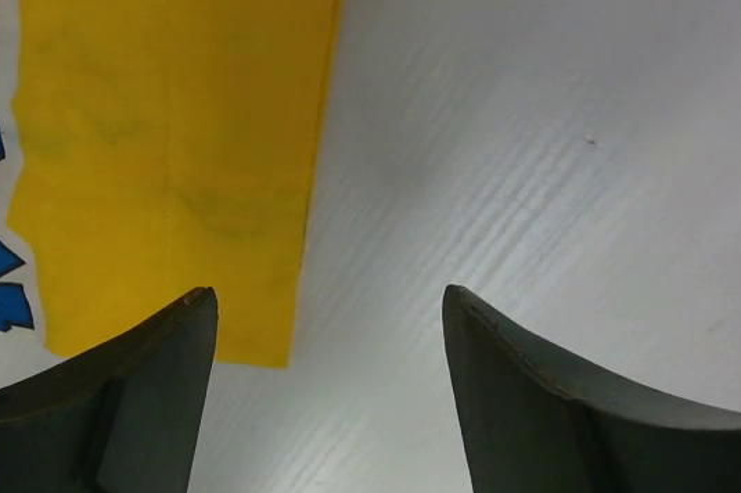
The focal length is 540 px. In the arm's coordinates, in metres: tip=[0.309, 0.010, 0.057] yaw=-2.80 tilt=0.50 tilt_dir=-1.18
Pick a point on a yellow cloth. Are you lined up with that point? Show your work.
Yellow cloth: at (180, 17)
Spot straight below the gripper: (331, 248)
Offset right in the picture ≈ -0.042 m
Offset up in the picture ≈ 0.075 m
Picture right, in the arm's axes = (cos(yaw), sin(yaw)) = (cos(-2.80), sin(-2.80)) = (-0.942, -0.335)
Picture up, in the arm's axes = (-sin(yaw), cos(yaw)) = (0.335, -0.942)
Move = offset right × picture right + offset up × picture up = -0.042 × (-0.942, -0.335) + 0.075 × (0.335, -0.942) = (0.065, -0.057) m
Target = tip + move = (0.309, 0.010) + (0.065, -0.057) = (0.374, -0.047) m
Length of the move = √(0.065² + (-0.057)²) = 0.086 m
Lined up (within 0.02 m)? 0.086 ≥ 0.02, so no
